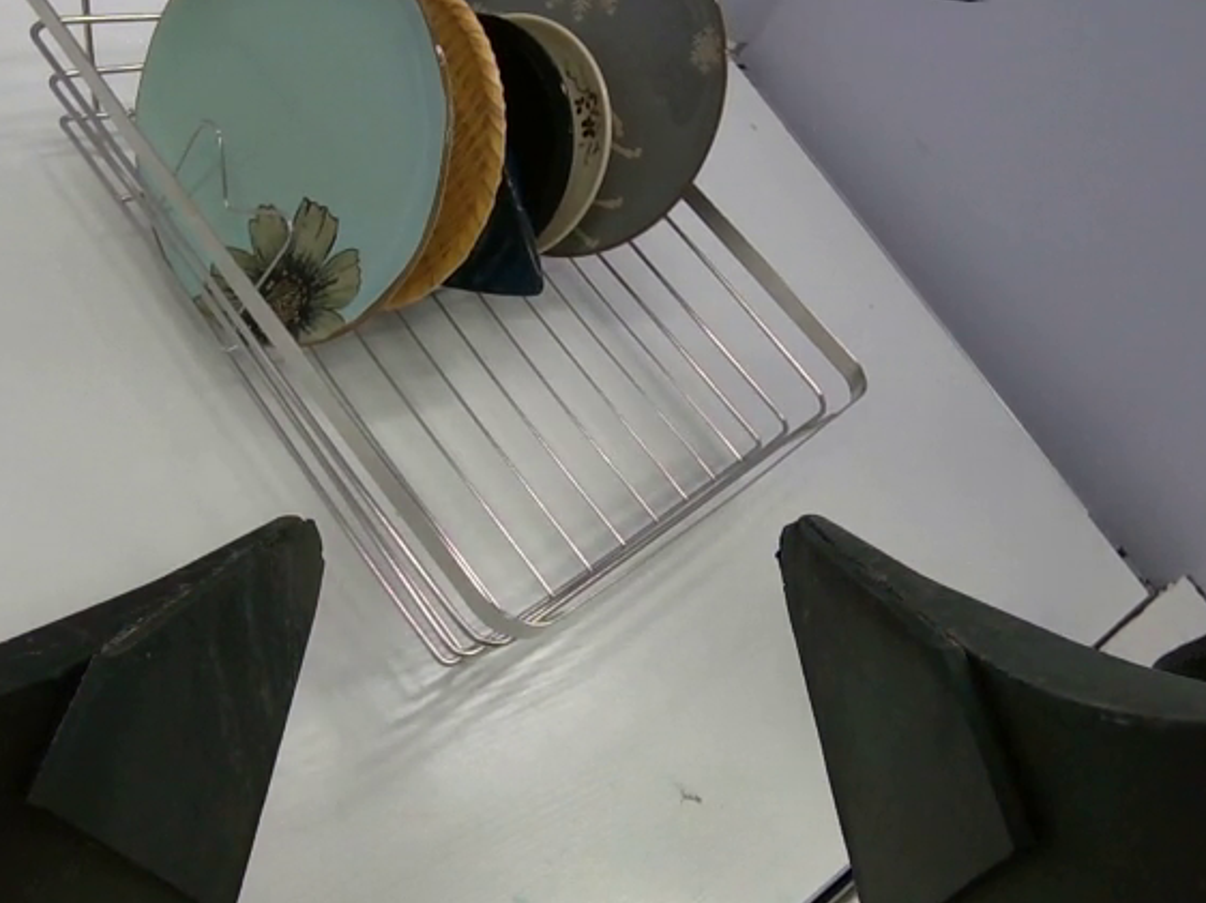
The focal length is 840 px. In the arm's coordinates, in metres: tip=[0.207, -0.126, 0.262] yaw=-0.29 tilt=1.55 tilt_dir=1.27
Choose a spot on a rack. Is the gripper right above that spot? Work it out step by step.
Rack: pixel (503, 449)
Going straight down, the gripper lands at: (292, 831)
Error right in the picture ≈ 0.077 m
Error up in the picture ≈ 0.214 m
Picture right, in the arm's axes = (cos(yaw), sin(yaw)) = (cos(-0.29), sin(-0.29)) = (0.958, -0.286)
Picture up, in the arm's axes = (-sin(yaw), cos(yaw)) = (0.286, 0.958)
Move = error right × picture right + error up × picture up = 0.077 × (0.958, -0.286) + 0.214 × (0.286, 0.958) = (0.135, 0.183) m
Target = tip + move = (0.207, -0.126) + (0.135, 0.183) = (0.342, 0.057) m
Length of the move = √(0.135² + 0.183²) = 0.227 m
Lined up (within 0.02 m)? 0.227 ≥ 0.02, so no
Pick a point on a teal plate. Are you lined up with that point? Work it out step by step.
Teal plate: pixel (292, 69)
Going straight down, the gripper lands at: (292, 831)
Error right in the picture ≈ -0.085 m
Error up in the picture ≈ 0.301 m
Picture right, in the arm's axes = (cos(yaw), sin(yaw)) = (cos(-0.29), sin(-0.29)) = (0.958, -0.286)
Picture up, in the arm's axes = (-sin(yaw), cos(yaw)) = (0.286, 0.958)
Move = error right × picture right + error up × picture up = -0.085 × (0.958, -0.286) + 0.301 × (0.286, 0.958) = (0.005, 0.313) m
Target = tip + move = (0.207, -0.126) + (0.005, 0.313) = (0.212, 0.187) m
Length of the move = √(0.005² + 0.313²) = 0.313 m
Lined up (within 0.02 m)? 0.313 ≥ 0.02, so no
